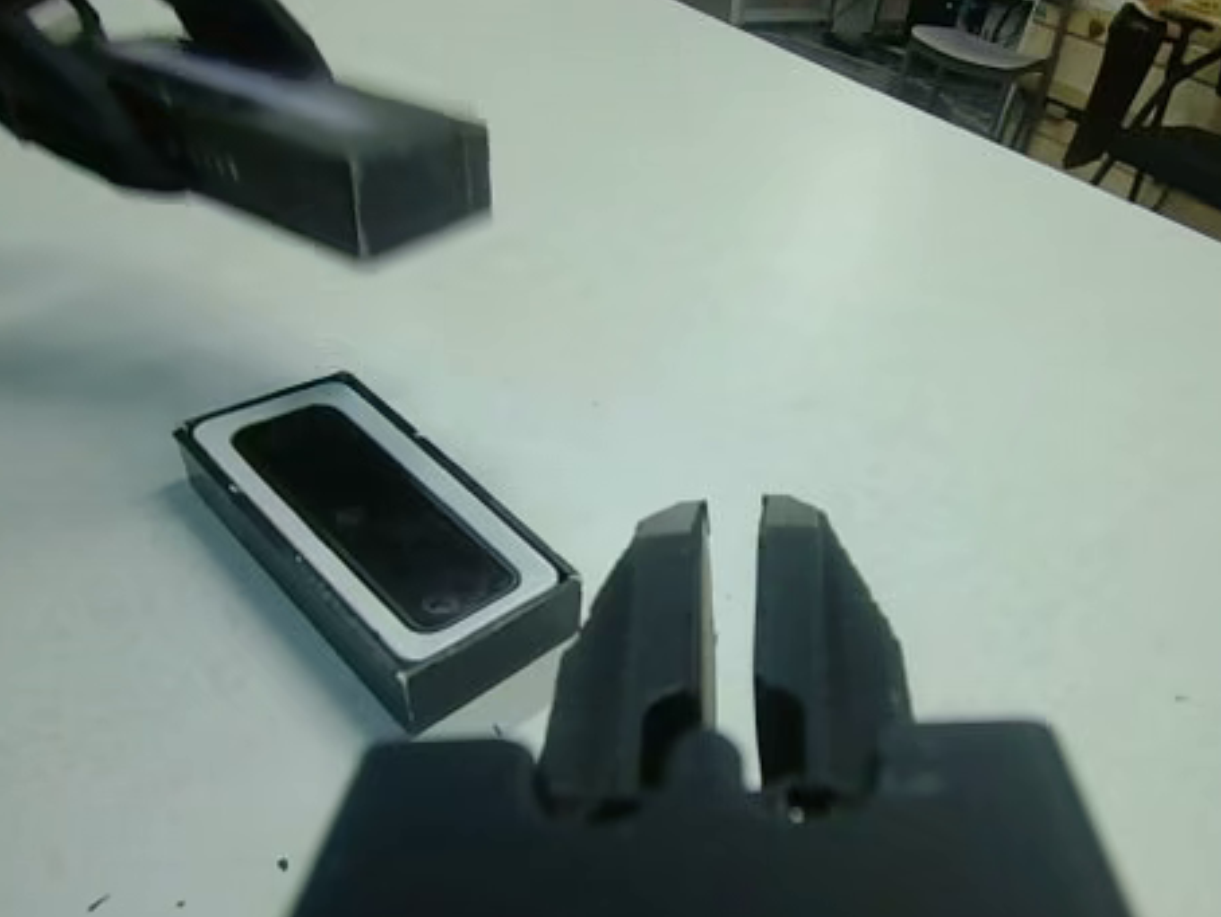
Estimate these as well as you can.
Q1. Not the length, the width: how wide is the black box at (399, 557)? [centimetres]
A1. 5 centimetres.

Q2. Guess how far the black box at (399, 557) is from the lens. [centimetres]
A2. 19 centimetres.

